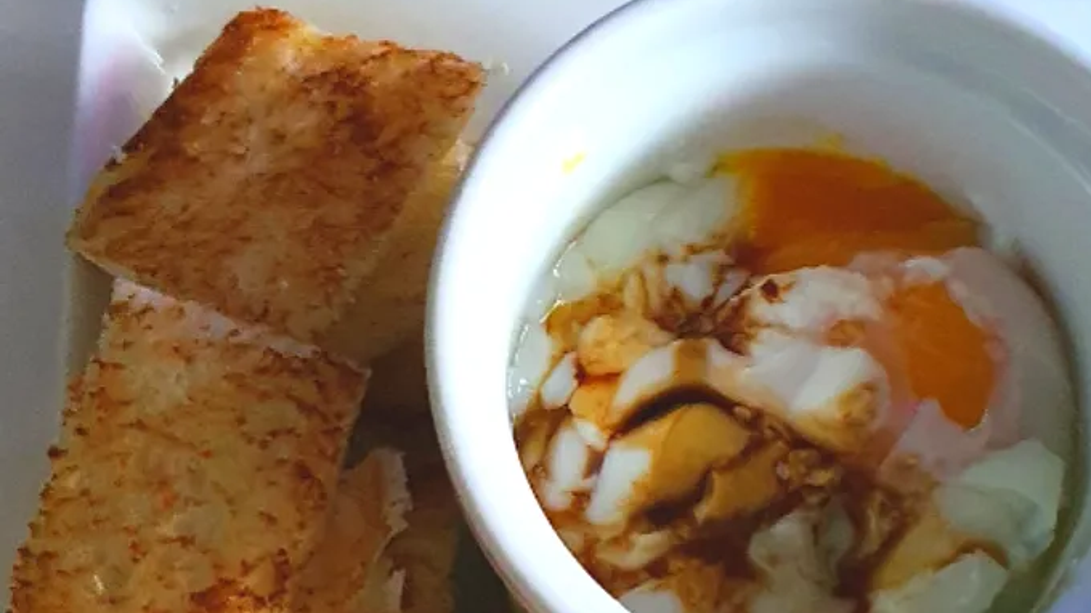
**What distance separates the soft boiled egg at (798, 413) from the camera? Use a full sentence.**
The camera is separated from the soft boiled egg at (798, 413) by 31.5 centimetres.

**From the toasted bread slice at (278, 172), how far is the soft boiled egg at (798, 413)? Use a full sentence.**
The Euclidean distance from the toasted bread slice at (278, 172) to the soft boiled egg at (798, 413) measures 6.9 centimetres.

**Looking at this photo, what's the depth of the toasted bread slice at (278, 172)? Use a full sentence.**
From where the picture was taken, the toasted bread slice at (278, 172) is about 32.3 centimetres away.

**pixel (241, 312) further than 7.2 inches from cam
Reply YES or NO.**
YES

